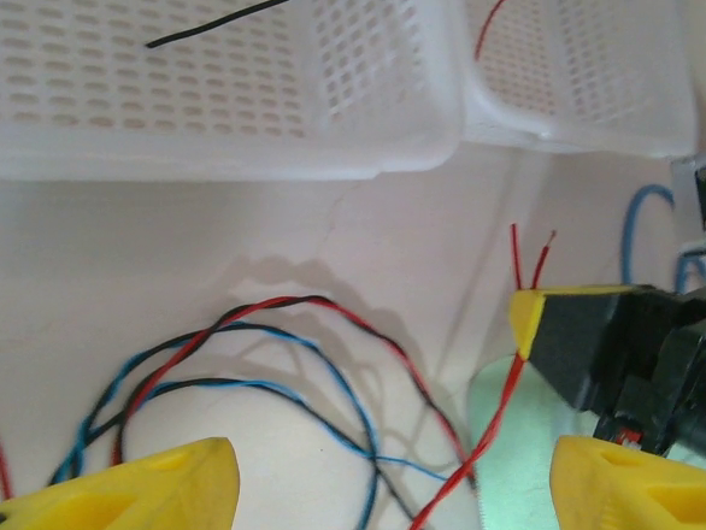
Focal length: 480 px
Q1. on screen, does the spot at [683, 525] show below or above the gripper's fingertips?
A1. below

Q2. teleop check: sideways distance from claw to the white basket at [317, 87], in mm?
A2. left: 50

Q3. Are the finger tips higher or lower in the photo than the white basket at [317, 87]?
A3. lower

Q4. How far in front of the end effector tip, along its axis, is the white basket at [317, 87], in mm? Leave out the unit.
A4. 272

